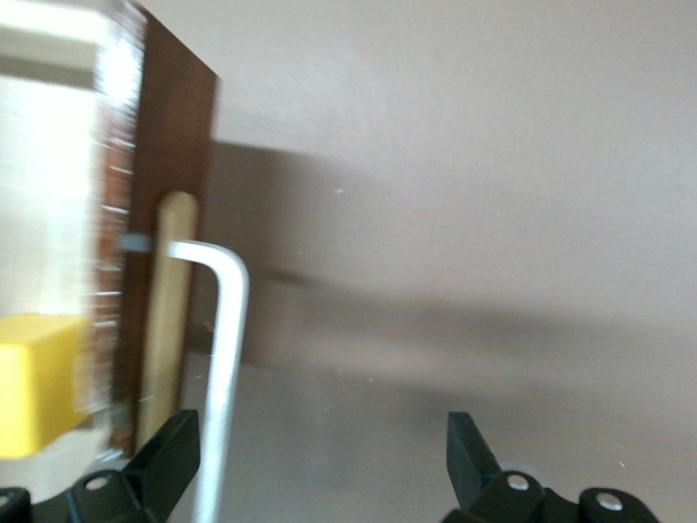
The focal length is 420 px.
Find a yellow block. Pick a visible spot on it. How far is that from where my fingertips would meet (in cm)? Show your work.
Where the fingertips would meet: at (325, 425), depth ≈ 16.4 cm
Yellow block: at (41, 348), depth ≈ 18.2 cm
Ahead = object depth - fingertip depth = 18.2 - 16.4 = 1.8 cm
Right of the fingertips ≈ -12.5 cm
Down from the fingertips ≈ -2.7 cm
Straight-line distance = √(ahead² + right² + down²) = √(1.8² + (-12.5)² + (-2.7)²) = 12.9 cm
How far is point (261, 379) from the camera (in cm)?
34.8
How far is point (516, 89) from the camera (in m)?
0.304
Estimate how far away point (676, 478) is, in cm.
33.5
